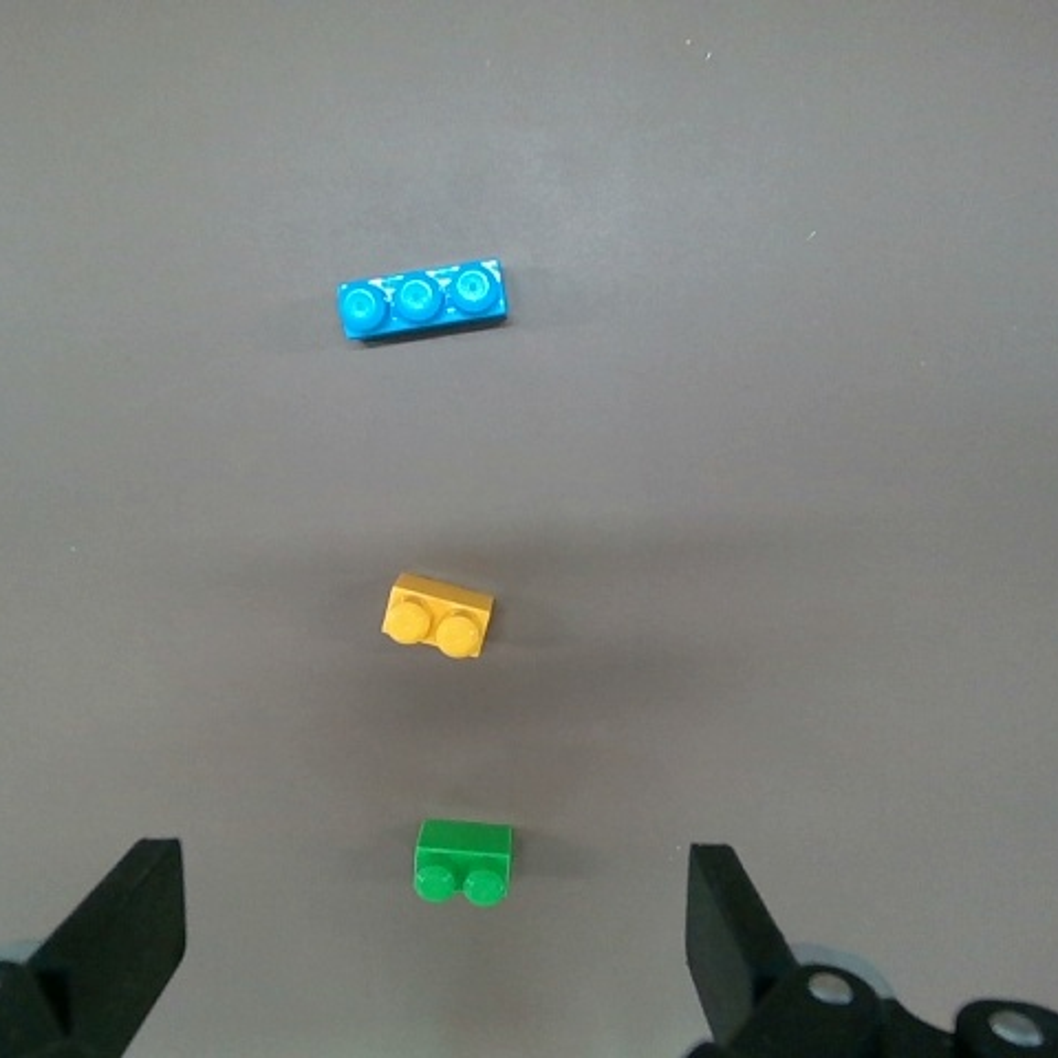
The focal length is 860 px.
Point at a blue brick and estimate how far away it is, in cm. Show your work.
Location: (455, 296)
Edge pixels: (340, 315), (503, 288)
Size in pixels = √((503 − 340)² + (315 − 288)²) = 165 px
Actual size ≈ 9.2 cm
Distance = focal length × actual size / size in pixels = 860 × 9.2 / 165 = 48.0 cm
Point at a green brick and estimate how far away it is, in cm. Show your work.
Location: (459, 858)
Edge pixels: (414, 858), (509, 866)
Size in pixels = √((509 − 414)² + (866 − 858)²) = 95 px
Actual size ≈ 6.2 cm
Distance = focal length × actual size / size in pixels = 860 × 6.2 / 95 = 56.1 cm
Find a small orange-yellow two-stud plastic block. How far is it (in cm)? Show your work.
Location: (439, 616)
Edge pixels: (389, 604), (485, 630)
Size in pixels = √((485 − 389)² + (630 − 604)²) = 99 px
Actual size ≈ 6.0 cm
Distance = focal length × actual size / size in pixels = 860 × 6.0 / 99 = 52.1 cm
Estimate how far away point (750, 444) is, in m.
0.532
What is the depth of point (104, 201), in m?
0.516
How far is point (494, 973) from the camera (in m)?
0.615
